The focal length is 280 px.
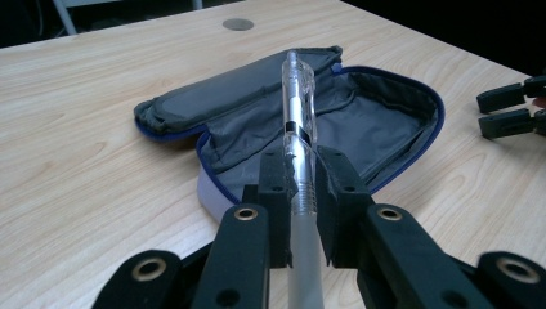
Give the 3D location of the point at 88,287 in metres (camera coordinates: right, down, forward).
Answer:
(-0.111, 0.080, 0.166)

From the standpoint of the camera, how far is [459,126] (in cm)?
30.3

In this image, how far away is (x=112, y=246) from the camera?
0.606 feet

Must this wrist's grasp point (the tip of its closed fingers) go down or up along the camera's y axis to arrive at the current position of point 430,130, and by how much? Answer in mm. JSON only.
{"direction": "up", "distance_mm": 27}

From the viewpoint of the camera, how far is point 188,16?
0.460 metres

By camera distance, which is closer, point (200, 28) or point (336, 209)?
point (336, 209)

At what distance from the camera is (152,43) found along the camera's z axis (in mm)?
386

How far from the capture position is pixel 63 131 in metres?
0.255

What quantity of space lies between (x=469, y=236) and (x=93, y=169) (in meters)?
0.301

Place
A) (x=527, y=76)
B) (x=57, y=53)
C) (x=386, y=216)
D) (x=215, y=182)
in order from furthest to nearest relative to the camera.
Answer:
(x=527, y=76)
(x=57, y=53)
(x=215, y=182)
(x=386, y=216)

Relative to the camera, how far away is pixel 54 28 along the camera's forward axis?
149.8 cm

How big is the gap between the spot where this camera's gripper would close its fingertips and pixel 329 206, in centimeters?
3.2

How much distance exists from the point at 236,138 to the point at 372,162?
116 millimetres

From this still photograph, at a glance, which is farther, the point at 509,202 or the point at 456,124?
the point at 456,124

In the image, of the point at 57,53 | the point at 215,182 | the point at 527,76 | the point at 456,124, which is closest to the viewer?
the point at 215,182

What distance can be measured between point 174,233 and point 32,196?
11.3 centimetres

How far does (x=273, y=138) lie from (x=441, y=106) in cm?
14.4

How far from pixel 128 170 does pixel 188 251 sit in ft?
0.303

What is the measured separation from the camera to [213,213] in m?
0.198

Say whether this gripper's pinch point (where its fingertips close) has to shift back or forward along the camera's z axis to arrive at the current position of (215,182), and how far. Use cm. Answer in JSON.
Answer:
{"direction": "forward", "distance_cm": 6.2}

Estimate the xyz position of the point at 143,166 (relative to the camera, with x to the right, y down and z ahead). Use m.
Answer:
(-0.109, 0.010, 0.233)

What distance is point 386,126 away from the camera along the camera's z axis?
26.9 centimetres

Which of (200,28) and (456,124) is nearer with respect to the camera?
(456,124)

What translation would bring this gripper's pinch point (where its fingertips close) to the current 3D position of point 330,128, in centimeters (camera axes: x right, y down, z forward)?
(4.6, -3.3, 15.7)

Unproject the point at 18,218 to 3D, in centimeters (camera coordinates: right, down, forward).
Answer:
(-17.7, 4.4, 19.3)

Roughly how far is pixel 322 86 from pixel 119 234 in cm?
22.4

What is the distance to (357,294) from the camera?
6.90 inches
